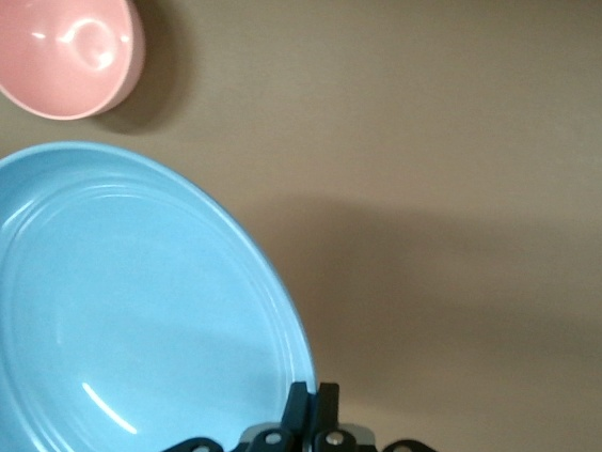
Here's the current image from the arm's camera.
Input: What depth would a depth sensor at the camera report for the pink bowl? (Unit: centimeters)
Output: I'd estimate 36.7 centimetres.
